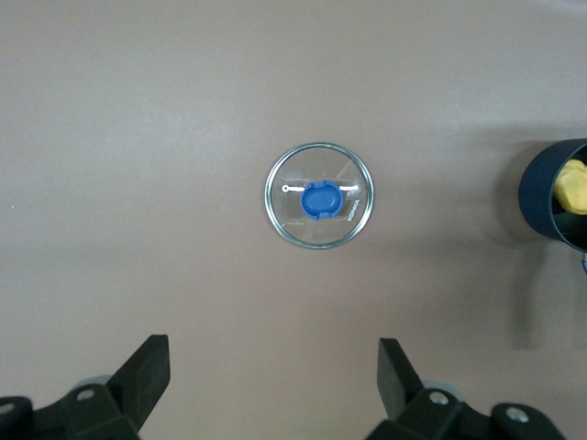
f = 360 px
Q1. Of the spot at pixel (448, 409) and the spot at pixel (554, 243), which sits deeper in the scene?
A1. The spot at pixel (554, 243), it's more distant.

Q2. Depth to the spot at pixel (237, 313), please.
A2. 61 centimetres.

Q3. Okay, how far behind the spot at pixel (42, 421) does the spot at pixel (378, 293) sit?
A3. Looks like 50 centimetres.

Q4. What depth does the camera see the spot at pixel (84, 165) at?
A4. Depth: 57 centimetres.

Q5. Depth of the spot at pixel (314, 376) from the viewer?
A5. About 63 centimetres.

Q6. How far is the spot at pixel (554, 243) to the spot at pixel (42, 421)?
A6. They're about 70 centimetres apart.

